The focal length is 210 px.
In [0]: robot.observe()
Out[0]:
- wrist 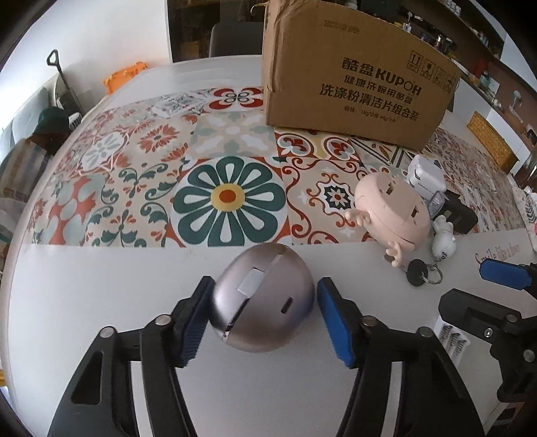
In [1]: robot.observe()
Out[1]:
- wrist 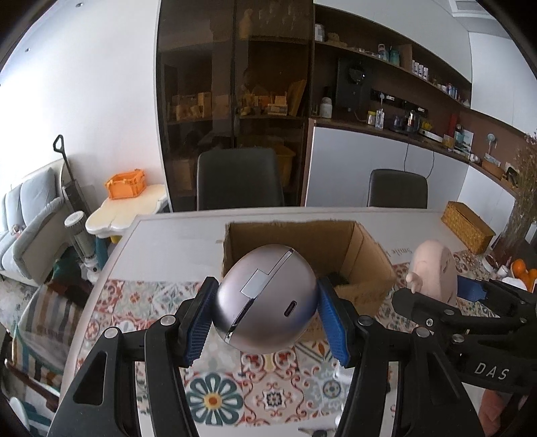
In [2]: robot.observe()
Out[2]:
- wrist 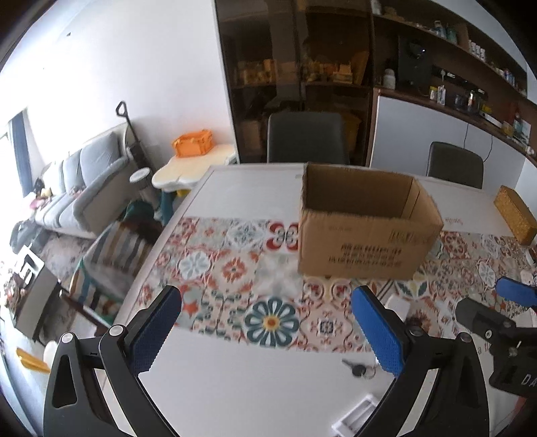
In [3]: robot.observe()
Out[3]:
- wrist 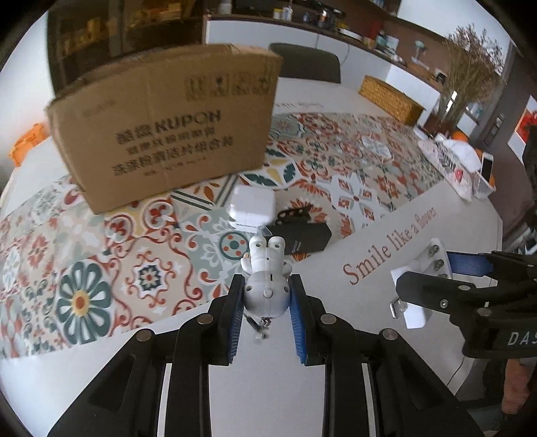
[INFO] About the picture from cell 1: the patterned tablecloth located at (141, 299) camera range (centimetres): 36.1
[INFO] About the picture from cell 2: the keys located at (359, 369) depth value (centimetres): 23.3
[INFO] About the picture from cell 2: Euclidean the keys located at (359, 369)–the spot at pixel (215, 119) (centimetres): 172.9
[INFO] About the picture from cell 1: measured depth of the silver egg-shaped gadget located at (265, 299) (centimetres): 9.3
